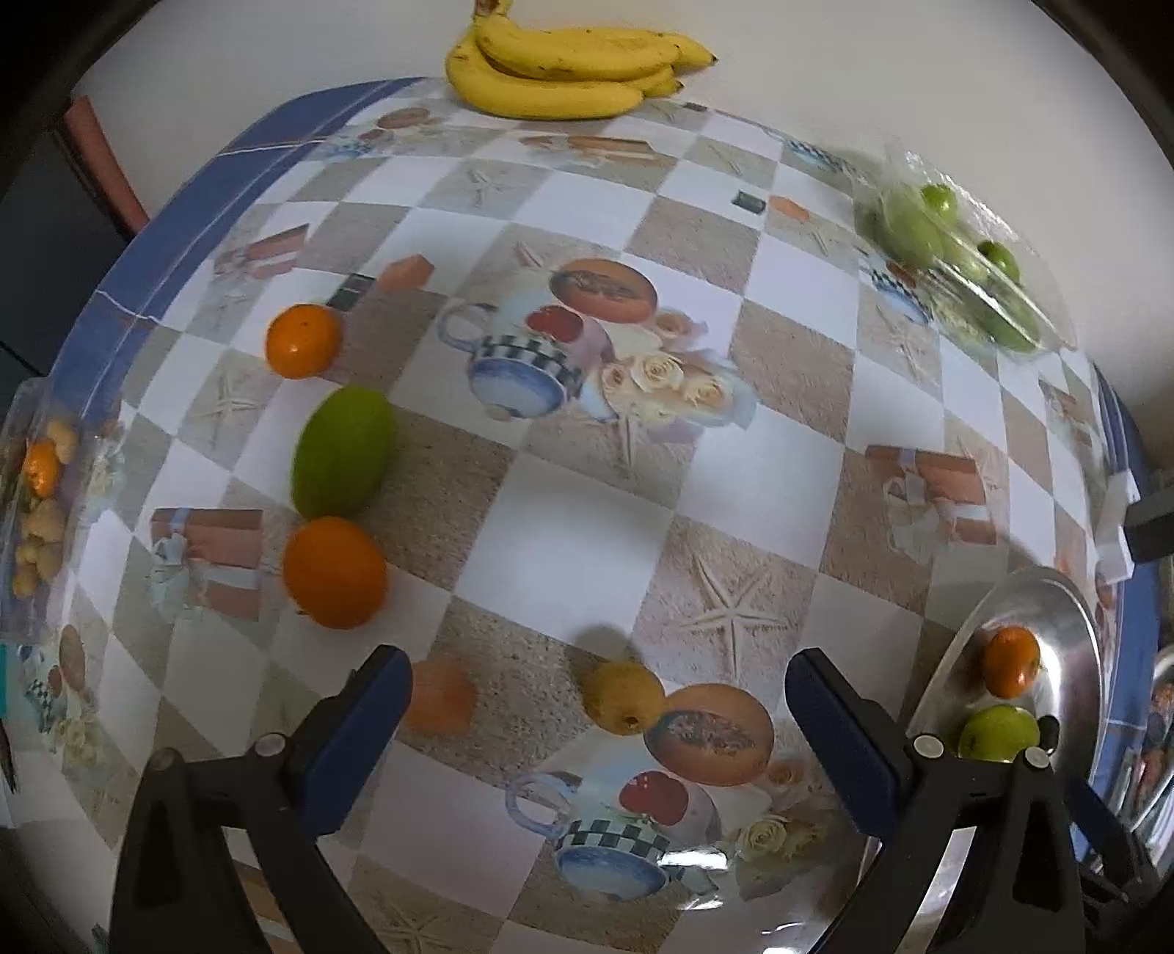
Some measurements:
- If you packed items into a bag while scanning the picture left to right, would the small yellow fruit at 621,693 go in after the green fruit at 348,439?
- Yes
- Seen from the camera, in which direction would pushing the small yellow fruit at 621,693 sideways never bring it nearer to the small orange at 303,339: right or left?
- Right
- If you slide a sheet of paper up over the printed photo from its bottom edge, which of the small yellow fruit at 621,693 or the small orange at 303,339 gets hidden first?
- The small yellow fruit
